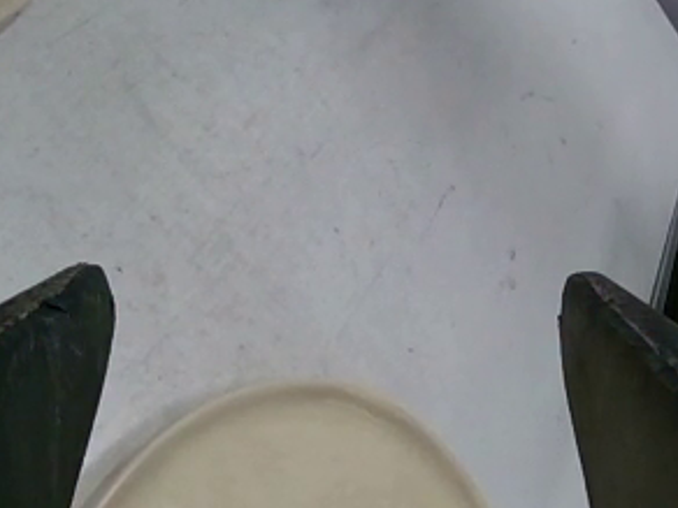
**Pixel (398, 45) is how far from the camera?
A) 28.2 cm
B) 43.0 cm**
B)

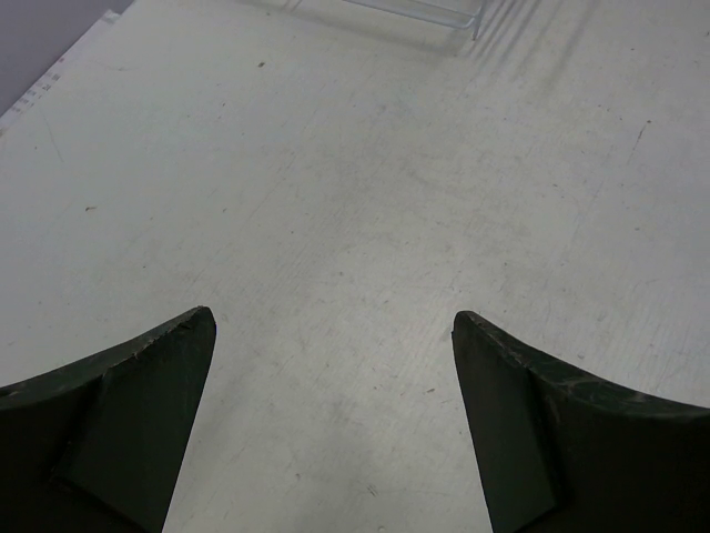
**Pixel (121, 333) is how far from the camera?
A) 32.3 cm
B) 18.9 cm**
A)

